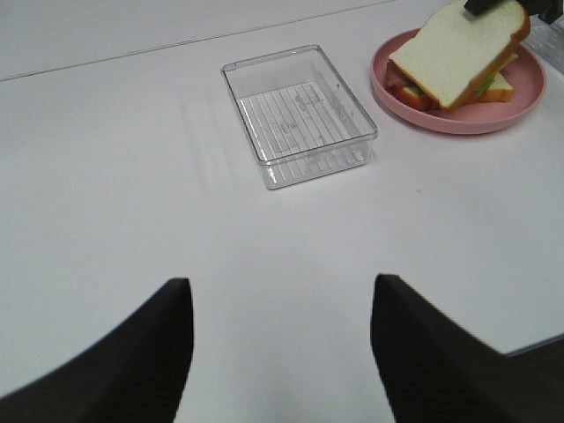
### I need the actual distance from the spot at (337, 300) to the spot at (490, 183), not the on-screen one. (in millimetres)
218 mm

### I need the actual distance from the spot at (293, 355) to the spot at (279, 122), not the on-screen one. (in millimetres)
296 mm

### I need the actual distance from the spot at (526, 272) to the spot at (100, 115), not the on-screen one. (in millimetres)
524 mm

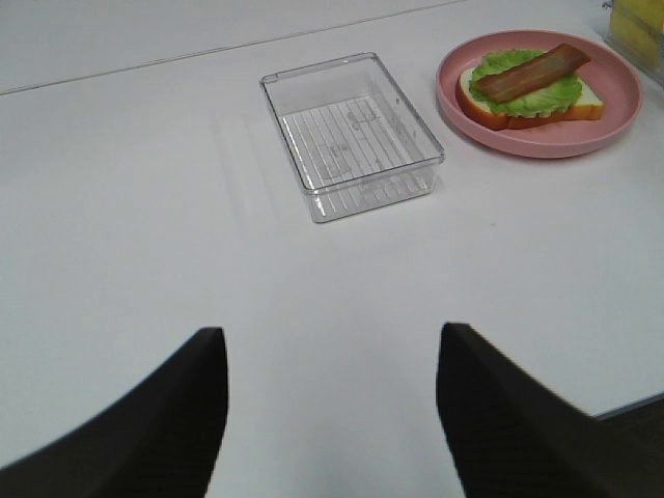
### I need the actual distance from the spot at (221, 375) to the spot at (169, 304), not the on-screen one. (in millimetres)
332 mm

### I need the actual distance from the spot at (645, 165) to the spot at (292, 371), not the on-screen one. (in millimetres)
395 mm

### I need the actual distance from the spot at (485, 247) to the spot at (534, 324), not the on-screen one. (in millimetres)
80 mm

